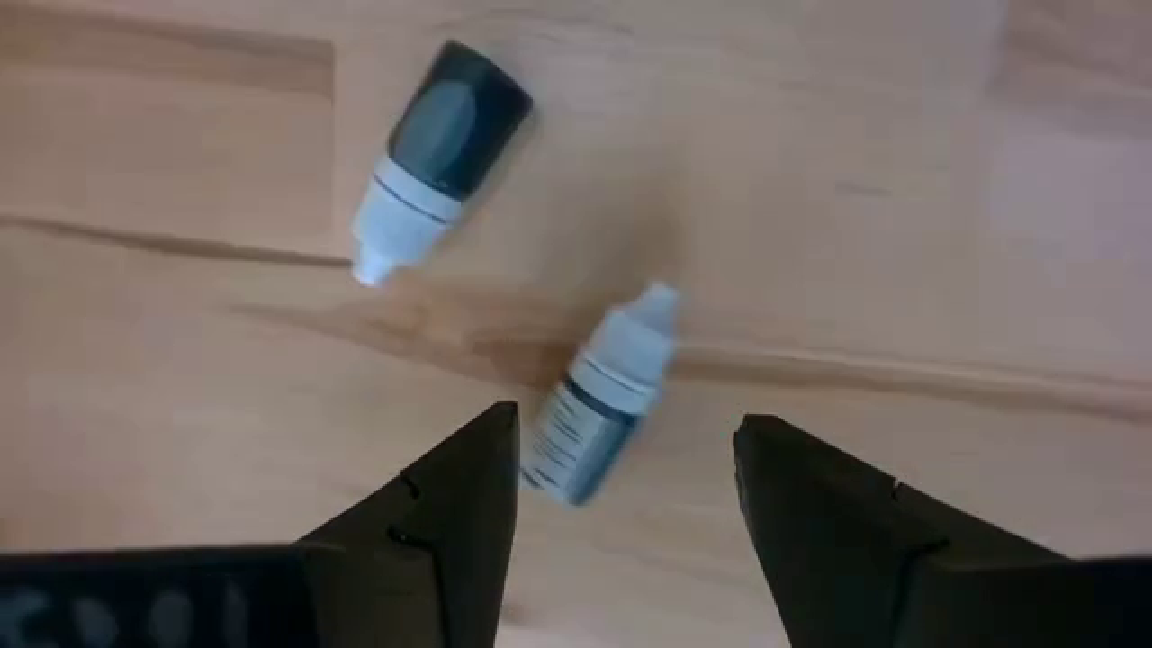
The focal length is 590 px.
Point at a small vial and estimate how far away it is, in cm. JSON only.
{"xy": [598, 395], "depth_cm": 11.5}
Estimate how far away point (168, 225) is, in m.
0.129
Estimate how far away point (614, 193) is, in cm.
12.2
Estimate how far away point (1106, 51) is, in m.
0.110
